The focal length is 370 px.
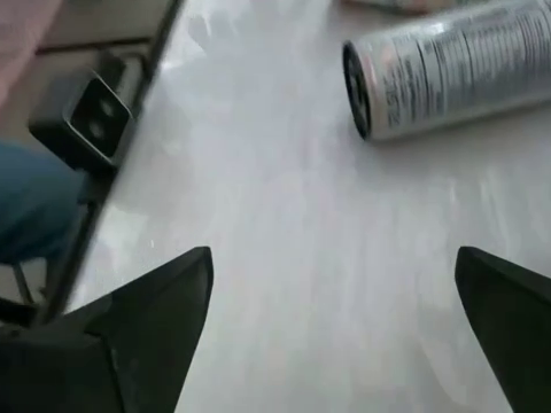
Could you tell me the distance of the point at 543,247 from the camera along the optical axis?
169mm

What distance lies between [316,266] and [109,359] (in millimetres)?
139

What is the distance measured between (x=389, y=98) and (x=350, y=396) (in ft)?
0.45

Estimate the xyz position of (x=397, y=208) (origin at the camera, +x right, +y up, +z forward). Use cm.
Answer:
(6.6, -0.1, 19.7)

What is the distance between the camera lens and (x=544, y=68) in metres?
0.17

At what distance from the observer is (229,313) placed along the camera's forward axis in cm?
18.8

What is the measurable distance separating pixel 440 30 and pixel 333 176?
92 millimetres

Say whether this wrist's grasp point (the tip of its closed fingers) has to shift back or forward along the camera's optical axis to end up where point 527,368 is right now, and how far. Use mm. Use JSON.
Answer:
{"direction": "back", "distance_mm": 32}

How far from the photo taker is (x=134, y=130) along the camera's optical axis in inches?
10.48

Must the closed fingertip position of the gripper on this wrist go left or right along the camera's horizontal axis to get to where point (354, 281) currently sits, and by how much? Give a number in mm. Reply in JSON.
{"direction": "right", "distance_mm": 21}

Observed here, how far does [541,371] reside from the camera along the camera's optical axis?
72 millimetres

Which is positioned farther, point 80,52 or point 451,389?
point 80,52

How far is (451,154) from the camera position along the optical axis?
0.21m

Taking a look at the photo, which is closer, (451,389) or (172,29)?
(451,389)

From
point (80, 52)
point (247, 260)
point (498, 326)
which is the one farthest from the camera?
point (80, 52)

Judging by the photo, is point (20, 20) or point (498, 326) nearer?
point (498, 326)

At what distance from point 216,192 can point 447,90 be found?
0.14 meters

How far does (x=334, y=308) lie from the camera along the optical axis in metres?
0.18

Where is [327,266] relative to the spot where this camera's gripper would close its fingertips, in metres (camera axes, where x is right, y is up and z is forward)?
(0.008, -0.012, 0.081)

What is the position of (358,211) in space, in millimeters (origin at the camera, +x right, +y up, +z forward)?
(46, -3, 201)

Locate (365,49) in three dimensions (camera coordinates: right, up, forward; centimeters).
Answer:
(4.5, 7.7, 18.1)

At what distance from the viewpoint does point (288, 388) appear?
6.46 inches

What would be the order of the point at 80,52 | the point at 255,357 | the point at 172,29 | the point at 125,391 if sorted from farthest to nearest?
the point at 80,52
the point at 172,29
the point at 255,357
the point at 125,391

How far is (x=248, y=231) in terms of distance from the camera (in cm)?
21.0

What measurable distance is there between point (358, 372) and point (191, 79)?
235mm

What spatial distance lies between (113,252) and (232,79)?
0.483 ft

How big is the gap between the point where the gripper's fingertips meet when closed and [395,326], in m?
0.08
